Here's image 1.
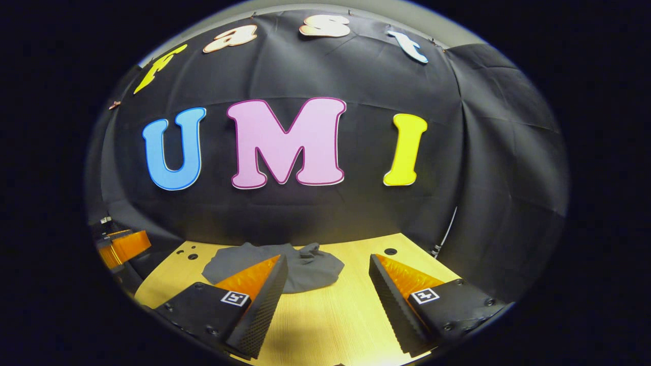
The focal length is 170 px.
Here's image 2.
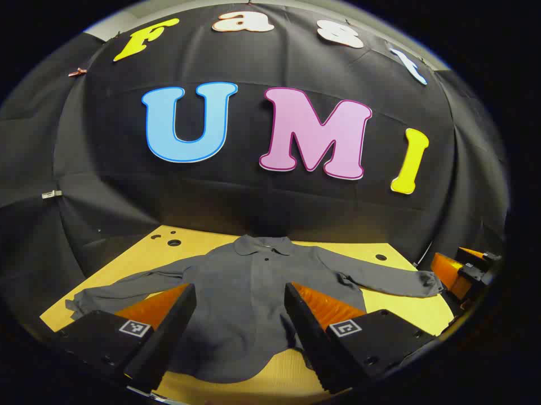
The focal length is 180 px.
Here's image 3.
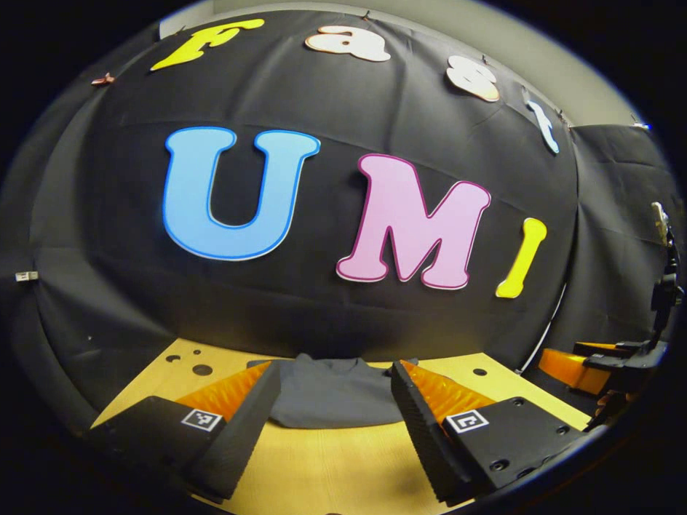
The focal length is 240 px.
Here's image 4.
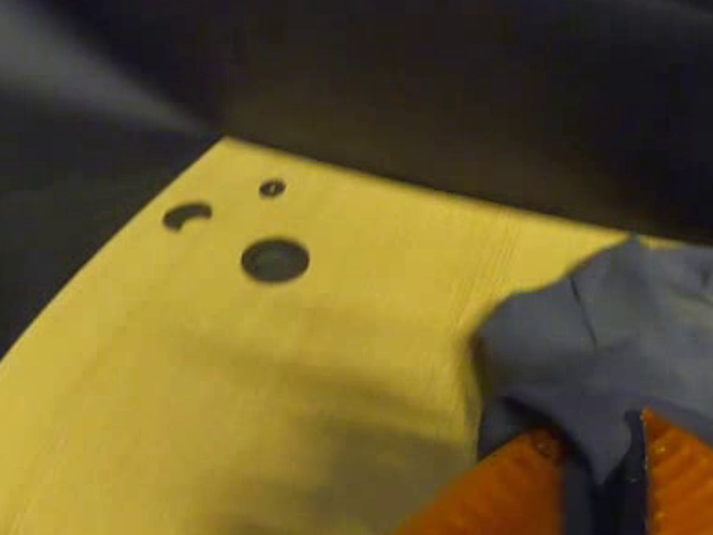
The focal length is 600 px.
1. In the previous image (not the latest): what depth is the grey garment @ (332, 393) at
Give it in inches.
18.9 in
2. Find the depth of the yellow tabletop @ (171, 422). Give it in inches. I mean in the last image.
14.5 in
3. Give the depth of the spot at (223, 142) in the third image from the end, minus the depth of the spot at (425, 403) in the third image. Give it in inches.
17.1 in
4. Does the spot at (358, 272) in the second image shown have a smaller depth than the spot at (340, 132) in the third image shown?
nope
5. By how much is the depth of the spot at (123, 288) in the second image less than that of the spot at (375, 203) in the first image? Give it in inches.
12.6 in
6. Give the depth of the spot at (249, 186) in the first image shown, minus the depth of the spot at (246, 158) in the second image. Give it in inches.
-2.9 in
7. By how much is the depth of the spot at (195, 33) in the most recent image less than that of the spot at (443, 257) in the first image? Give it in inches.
7.3 in
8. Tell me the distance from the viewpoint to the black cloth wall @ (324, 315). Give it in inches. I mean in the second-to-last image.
21.2 in
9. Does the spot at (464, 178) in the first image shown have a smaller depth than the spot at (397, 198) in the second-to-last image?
nope
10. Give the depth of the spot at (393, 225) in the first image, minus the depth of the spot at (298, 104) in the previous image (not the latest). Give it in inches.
12.5 in
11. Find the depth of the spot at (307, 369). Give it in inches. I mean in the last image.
15.8 in
